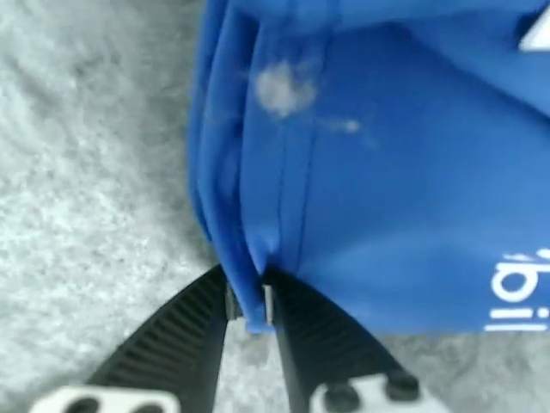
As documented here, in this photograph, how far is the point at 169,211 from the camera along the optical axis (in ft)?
0.344

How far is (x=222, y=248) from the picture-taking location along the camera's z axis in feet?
0.346

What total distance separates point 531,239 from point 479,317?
0.030 meters

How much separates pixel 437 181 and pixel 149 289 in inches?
3.54

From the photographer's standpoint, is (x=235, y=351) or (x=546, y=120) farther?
(x=235, y=351)

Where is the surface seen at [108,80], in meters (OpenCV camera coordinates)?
(-0.037, -0.028, 0.086)

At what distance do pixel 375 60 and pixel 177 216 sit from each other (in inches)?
2.51

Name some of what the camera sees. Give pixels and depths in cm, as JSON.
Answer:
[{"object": "blue shirt", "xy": [387, 190], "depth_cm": 10.6}]

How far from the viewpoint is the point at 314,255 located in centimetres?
11.4

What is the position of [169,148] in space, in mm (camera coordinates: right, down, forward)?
(-26, -15, 95)

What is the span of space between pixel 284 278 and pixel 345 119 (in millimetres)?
49

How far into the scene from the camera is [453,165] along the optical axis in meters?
0.105

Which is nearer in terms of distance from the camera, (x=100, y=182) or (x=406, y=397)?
(x=406, y=397)

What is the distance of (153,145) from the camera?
0.312 feet

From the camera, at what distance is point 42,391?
0.141 meters

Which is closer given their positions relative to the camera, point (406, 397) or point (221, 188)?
point (406, 397)

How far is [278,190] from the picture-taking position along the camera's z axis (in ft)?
0.338

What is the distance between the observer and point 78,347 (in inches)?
5.12
